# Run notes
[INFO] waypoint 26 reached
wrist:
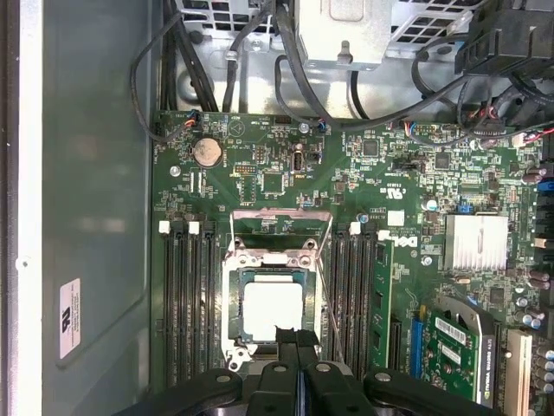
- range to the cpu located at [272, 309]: 25.6 centimeters
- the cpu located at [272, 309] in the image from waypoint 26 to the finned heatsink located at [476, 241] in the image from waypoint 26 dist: 16.6 centimeters
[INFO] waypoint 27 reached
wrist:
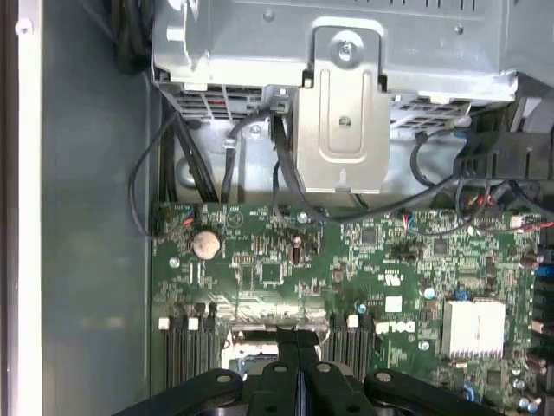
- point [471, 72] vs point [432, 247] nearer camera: point [471, 72]
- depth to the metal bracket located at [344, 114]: 17.7 centimeters
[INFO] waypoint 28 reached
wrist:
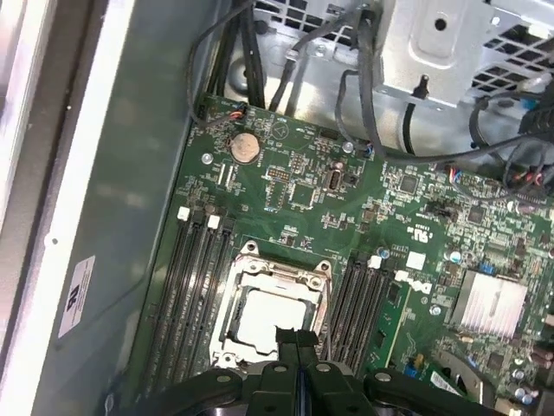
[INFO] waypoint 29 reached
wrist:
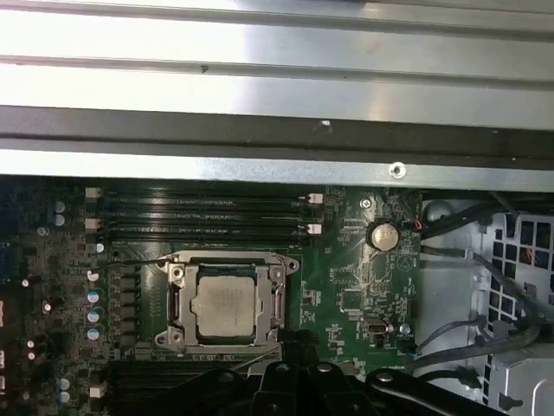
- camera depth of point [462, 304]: 28.1 centimeters
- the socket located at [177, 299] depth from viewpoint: 24.5 centimeters
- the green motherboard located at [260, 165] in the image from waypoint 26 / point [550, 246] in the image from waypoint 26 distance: 23.6 centimeters
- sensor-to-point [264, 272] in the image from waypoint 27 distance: 26.2 centimeters
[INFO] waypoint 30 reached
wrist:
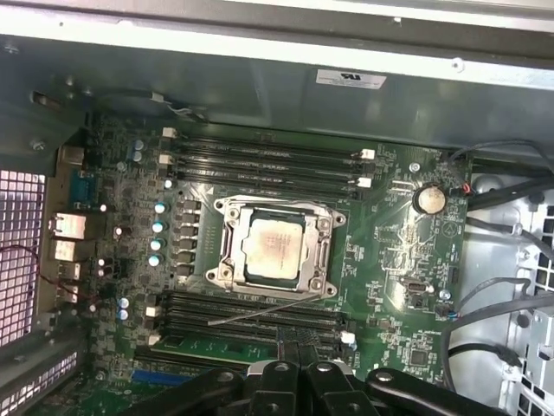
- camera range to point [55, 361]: 24.1 centimeters
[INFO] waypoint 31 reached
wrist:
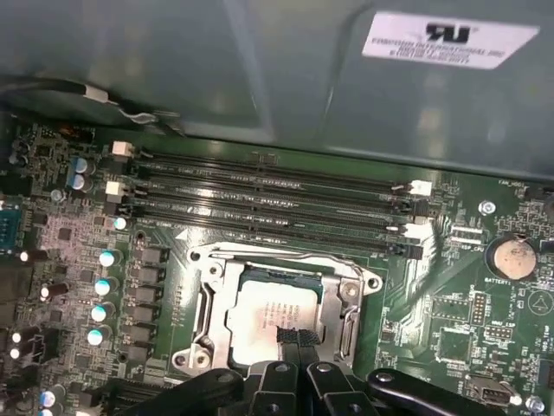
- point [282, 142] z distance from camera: 17.9 centimeters
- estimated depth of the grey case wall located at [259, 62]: 9.3 centimeters
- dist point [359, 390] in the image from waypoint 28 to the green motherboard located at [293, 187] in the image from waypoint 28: 16.9 centimeters
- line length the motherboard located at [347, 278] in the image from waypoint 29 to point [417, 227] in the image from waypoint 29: 6.2 centimeters
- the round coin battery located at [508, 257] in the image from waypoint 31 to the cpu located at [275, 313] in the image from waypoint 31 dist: 12.0 centimeters
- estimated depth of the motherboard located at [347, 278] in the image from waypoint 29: 25.8 centimeters
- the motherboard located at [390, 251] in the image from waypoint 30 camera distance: 26.9 centimeters
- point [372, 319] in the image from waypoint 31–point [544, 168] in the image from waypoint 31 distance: 10.8 centimeters
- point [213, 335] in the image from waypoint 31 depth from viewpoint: 17.8 centimeters
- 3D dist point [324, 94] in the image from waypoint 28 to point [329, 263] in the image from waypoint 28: 12.9 centimeters
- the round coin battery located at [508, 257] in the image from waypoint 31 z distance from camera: 17.0 centimeters
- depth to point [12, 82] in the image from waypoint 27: 10.8 centimeters
